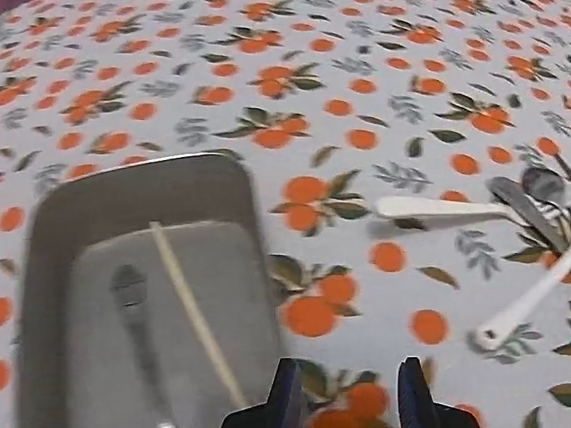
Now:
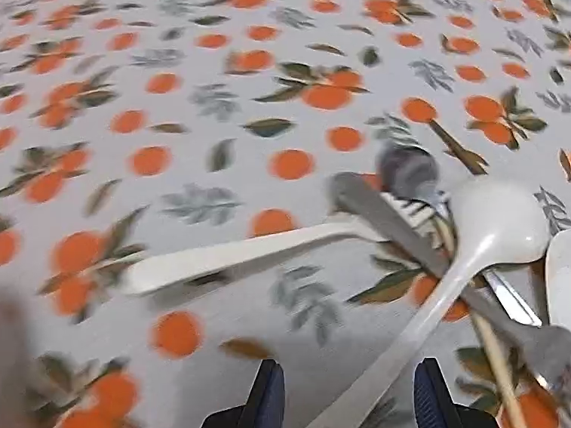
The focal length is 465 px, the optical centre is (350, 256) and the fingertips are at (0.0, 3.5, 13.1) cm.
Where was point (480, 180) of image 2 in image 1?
out of view
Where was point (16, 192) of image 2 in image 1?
[241, 136]
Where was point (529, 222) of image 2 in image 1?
out of view
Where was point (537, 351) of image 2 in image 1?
out of view
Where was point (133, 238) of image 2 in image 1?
[352, 189]
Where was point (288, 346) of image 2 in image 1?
[465, 277]
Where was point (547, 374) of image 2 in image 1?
out of view
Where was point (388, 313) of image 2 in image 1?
[528, 270]
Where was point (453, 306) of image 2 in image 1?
[568, 274]
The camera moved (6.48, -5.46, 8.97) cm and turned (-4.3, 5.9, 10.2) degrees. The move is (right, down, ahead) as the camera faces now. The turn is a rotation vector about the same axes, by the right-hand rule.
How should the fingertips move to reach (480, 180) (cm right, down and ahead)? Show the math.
Same point in image 1: out of view, so can't triangulate
Depth by eye ~ 21.3 cm
Right of the camera ~ 6.2 cm
Down from the camera ~ -3.6 cm
Offset = (right, down, depth) - fingertips = (6.2, -3.6, 21.3) - (0.0, 3.5, 13.1) = (6.2, -7.1, 8.2) cm
Between the fingers? no
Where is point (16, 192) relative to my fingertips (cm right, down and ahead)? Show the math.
Same point in image 1: (241, 136)
Lens distortion: too large to triangulate
Depth by eye ~ 21.3 cm
Right of the camera ~ -19.1 cm
Down from the camera ~ -3.7 cm
Offset = (right, down, depth) - fingertips = (-19.1, -3.7, 21.3) - (0.0, 3.5, 13.1) = (-19.1, -7.2, 8.2) cm
Between the fingers? no
